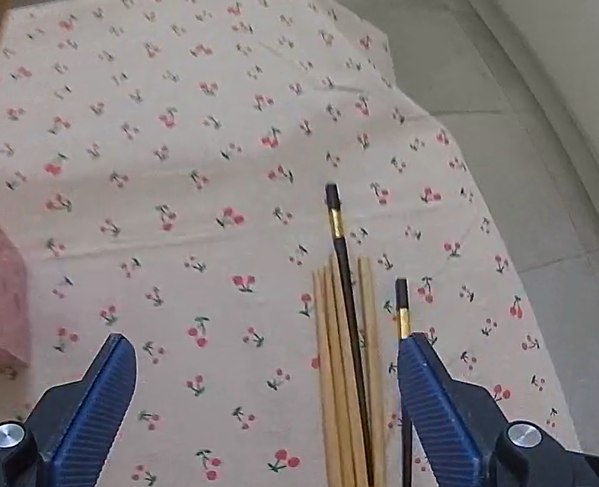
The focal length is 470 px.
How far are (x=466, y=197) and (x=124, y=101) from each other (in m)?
0.27

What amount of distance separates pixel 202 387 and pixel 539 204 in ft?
2.20

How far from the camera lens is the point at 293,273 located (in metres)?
0.30

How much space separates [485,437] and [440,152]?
32.1cm

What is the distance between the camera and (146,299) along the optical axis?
10.67 inches

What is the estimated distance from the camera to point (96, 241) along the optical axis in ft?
0.92

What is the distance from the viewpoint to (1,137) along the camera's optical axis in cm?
28.6

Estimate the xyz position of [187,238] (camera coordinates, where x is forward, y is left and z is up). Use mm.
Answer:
(292, 71, 3)

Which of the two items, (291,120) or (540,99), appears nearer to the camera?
(291,120)

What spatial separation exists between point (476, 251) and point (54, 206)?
0.30 m

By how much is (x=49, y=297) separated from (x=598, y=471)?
0.932ft

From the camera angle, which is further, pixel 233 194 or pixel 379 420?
pixel 233 194

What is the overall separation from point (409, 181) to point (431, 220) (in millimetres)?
35

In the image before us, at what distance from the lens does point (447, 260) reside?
32.4 centimetres

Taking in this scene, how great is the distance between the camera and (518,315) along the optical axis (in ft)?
1.04

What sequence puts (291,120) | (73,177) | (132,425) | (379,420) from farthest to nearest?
(291,120) > (73,177) > (379,420) > (132,425)

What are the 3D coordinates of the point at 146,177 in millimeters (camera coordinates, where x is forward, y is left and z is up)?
(298, 101, 44)

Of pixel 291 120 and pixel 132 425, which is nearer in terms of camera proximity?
pixel 132 425

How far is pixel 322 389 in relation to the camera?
0.27 metres

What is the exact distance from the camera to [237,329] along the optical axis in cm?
27.4

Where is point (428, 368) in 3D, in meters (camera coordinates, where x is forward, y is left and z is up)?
(0.101, -0.029, -0.028)

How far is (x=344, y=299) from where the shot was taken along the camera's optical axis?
292 mm

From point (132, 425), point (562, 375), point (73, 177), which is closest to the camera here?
point (132, 425)
